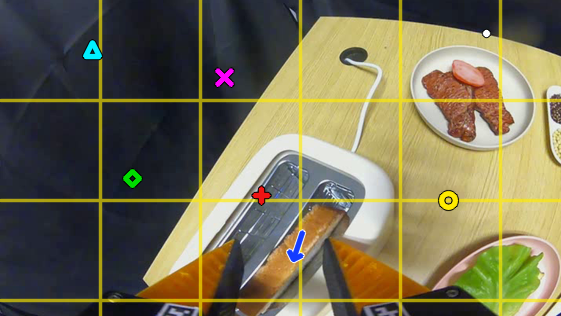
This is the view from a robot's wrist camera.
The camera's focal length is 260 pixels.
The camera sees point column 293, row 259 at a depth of 15 cm.
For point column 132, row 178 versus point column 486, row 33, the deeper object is point column 132, row 178.
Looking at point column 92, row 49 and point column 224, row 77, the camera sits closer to point column 92, row 49.
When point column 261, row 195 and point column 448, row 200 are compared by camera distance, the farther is point column 448, row 200.
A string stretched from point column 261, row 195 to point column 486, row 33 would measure 66 cm.
